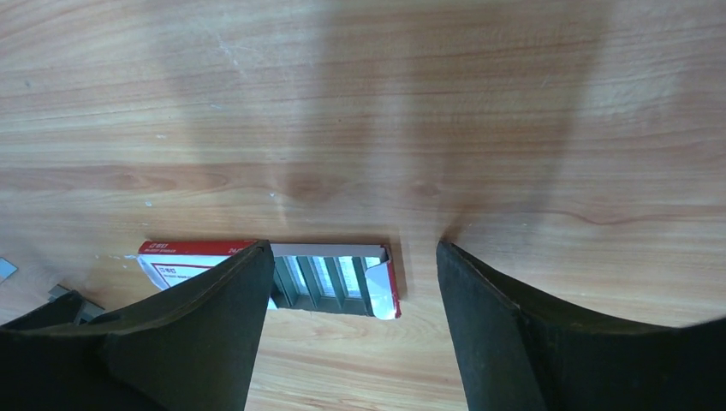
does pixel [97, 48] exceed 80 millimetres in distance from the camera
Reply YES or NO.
YES
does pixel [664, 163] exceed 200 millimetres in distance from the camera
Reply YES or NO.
NO
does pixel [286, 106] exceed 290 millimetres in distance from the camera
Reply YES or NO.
NO
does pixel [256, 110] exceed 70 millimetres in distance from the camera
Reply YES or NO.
YES
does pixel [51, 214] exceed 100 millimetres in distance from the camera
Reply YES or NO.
YES
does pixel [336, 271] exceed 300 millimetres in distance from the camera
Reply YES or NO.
NO
